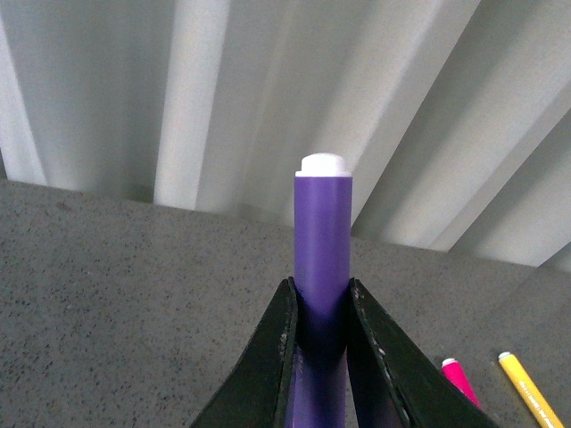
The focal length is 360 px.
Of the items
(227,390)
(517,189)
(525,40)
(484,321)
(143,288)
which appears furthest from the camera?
(517,189)

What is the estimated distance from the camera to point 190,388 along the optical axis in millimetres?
249

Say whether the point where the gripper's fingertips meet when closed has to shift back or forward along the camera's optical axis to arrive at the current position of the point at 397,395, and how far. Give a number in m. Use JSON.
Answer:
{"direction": "back", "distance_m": 0.042}

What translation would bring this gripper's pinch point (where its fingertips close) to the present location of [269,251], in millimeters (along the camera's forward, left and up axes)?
(284, 25, -14)

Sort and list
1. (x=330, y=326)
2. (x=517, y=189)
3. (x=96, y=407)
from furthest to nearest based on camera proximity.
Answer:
(x=517, y=189), (x=96, y=407), (x=330, y=326)

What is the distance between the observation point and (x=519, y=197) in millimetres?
489

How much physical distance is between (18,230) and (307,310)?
32.2cm

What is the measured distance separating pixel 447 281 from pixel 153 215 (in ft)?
1.188

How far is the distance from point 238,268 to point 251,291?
0.028 metres

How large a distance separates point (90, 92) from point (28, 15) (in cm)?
6.8

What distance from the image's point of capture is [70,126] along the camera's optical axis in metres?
0.318

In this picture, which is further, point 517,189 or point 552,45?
point 517,189

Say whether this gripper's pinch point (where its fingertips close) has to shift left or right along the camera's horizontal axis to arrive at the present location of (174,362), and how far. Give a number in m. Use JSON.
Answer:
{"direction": "left", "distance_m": 0.090}

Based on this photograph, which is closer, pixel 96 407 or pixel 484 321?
pixel 96 407

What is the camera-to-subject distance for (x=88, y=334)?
255mm

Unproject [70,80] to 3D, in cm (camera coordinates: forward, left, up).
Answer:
(29.5, 17.9, 11.6)

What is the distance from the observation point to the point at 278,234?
414mm

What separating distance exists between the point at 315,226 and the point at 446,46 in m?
0.297

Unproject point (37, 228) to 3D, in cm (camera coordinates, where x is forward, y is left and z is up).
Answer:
(31.3, 21.9, -0.9)

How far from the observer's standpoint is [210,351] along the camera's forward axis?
0.274 meters

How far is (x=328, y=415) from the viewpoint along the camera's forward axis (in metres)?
0.091

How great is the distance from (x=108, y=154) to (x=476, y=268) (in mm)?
489

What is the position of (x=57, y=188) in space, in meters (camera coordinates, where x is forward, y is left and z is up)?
(0.357, 0.230, 0.031)

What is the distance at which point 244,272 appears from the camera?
0.350 meters

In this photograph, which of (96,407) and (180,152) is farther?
(180,152)

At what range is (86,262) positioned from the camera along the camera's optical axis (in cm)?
30.2

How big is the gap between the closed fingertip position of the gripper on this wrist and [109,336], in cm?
21.8
